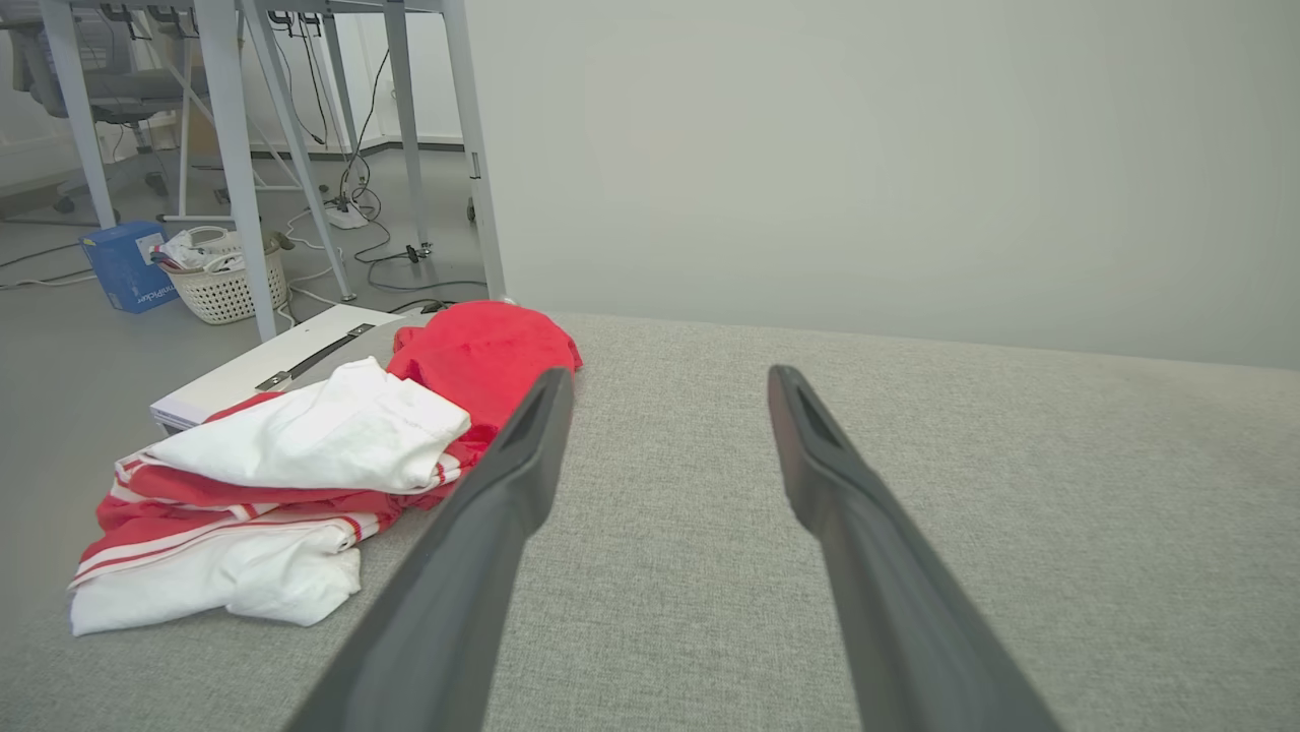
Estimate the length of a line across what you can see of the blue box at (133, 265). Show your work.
True size ≈ 20.9 cm
Edges: (118, 225), (150, 308)
Size in the image = sqrt((150 - 118)^2 + (308 - 225)^2) = 89 px
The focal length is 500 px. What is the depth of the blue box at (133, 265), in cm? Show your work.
Distance from the camera = focal length * true size / size in the image = 500 * 20.9 / 89 = 117.4 cm
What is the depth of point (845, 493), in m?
0.072
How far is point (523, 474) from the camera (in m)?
0.077
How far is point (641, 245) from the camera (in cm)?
67.2
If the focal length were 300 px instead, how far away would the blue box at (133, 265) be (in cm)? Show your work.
Distance from the camera = focal length * true size / size in the image = 300 * 20.9 / 89 = 70.4 cm
